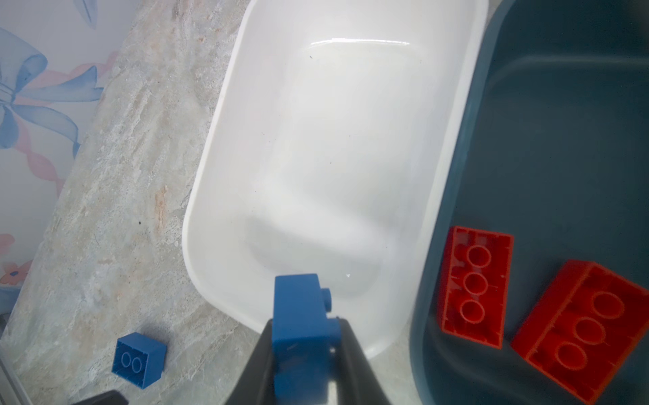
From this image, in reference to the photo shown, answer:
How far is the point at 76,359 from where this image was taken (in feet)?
0.945

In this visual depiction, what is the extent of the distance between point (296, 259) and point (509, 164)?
17.6 cm

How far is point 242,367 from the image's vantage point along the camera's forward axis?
0.213 m

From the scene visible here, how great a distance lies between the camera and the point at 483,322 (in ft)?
0.458

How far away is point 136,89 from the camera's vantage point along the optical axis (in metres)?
0.315

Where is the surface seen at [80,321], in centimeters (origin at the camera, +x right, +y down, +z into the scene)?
(-29.4, 14.4, 29.4)

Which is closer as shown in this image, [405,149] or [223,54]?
[405,149]

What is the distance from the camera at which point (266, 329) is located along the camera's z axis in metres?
0.085

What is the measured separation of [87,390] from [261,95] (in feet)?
1.262

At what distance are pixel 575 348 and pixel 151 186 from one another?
38.7 cm

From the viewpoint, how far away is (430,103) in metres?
0.179

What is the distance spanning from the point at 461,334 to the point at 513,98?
0.158m

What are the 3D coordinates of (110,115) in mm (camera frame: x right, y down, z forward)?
(-285, -118, 327)

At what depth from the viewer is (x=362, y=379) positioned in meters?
0.062

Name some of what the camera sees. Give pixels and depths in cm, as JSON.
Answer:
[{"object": "blue lego", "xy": [302, 316], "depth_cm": 8.0}, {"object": "white container", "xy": [334, 140], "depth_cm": 20.7}, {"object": "dark teal container", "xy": [562, 140], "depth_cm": 15.3}]

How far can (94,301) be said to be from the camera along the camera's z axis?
29.0 centimetres

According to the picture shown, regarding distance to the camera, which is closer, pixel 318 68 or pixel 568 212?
pixel 568 212

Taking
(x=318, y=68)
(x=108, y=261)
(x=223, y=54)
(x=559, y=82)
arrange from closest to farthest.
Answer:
(x=559, y=82)
(x=318, y=68)
(x=223, y=54)
(x=108, y=261)
